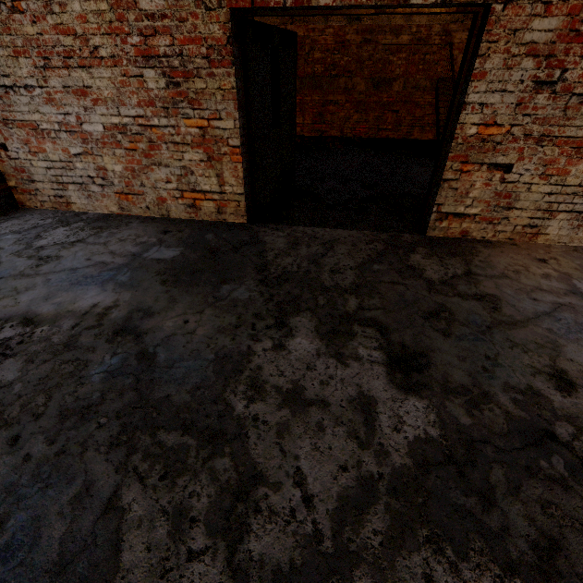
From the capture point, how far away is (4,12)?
3.20m

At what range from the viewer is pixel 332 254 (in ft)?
11.1

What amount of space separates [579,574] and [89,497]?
2.11 metres

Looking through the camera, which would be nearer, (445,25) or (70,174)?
(70,174)

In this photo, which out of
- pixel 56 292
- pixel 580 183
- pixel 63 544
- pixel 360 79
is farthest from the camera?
pixel 360 79

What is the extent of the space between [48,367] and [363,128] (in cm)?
1200

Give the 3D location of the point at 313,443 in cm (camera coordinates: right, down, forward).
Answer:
(12, 82, 159)

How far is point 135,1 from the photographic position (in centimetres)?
298

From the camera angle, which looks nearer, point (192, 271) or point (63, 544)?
point (63, 544)

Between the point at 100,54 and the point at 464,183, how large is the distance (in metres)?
4.34

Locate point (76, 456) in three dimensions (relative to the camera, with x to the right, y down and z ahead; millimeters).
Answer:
(-1113, 856, 1531)

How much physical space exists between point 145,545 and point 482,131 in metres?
4.26

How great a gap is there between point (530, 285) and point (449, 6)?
2749 millimetres

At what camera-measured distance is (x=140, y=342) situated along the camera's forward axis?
221cm

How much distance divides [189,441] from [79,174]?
13.9 ft

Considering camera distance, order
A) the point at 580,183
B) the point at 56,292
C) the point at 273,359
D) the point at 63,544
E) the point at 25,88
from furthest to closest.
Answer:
1. the point at 25,88
2. the point at 580,183
3. the point at 56,292
4. the point at 273,359
5. the point at 63,544

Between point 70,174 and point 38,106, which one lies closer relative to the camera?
point 38,106

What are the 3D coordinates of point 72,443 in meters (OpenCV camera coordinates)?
(-1.18, 0.81, 1.59)

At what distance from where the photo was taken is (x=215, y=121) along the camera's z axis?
137 inches

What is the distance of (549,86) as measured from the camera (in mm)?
2847

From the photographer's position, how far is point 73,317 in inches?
96.2

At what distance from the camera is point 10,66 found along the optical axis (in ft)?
11.5

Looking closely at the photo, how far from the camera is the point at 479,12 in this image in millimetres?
2791
